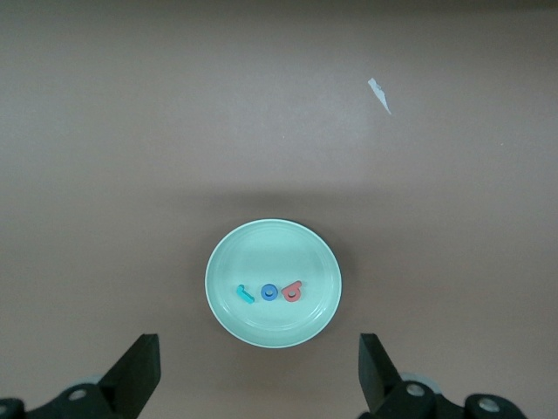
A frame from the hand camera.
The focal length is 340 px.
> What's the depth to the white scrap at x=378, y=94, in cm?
The white scrap at x=378, y=94 sits about 46.3 cm away.
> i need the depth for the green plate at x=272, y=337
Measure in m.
That's 0.522 m.
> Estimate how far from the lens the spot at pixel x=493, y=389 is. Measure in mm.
Its depth is about 536 mm.
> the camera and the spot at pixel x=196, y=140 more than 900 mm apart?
no
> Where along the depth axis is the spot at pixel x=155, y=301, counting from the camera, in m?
Depth: 0.536 m.
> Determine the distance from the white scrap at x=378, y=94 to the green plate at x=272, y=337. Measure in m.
~0.389 m
